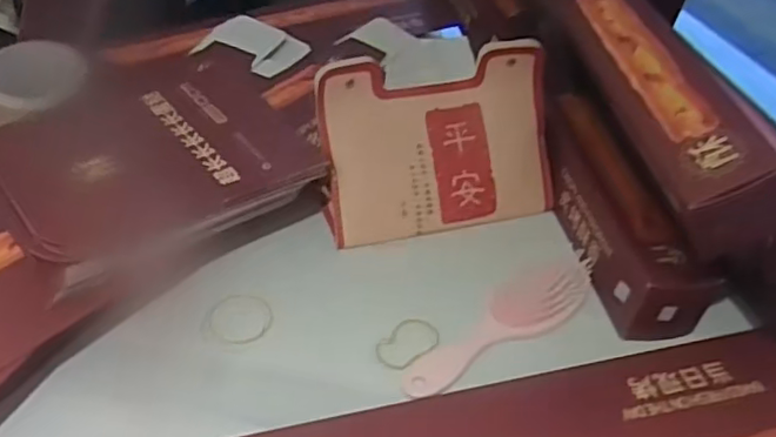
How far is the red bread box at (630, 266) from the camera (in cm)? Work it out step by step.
Endpoints: (547, 108), (722, 290)
True size ≈ 20.2 cm
Size in the image = √((722 − 547)² + (290 − 108)²) = 252 px
Focal length ≈ 740 px
Distance from the camera = focal length × true size / size in the image = 740 × 20.2 / 252 = 59.3 cm
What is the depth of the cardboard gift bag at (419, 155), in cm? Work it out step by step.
Endpoints: (322, 144), (543, 120)
True size ≈ 18.3 cm
Size in the image = √((543 − 322)² + (144 − 120)²) = 222 px
Distance from the camera = focal length × true size / size in the image = 740 × 18.3 / 222 = 61.0 cm
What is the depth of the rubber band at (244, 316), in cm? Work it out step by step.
Endpoints: (208, 318), (273, 318)
True size ≈ 4.5 cm
Size in the image = 273 − 208 = 65 px
Distance from the camera = focal length × true size / size in the image = 740 × 4.5 / 65 = 51.2 cm
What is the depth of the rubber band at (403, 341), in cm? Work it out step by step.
Endpoints: (379, 362), (433, 325)
True size ≈ 4.5 cm
Size in the image = √((433 − 379)² + (362 − 325)²) = 65 px
Distance from the camera = focal length × true size / size in the image = 740 × 4.5 / 65 = 51.2 cm
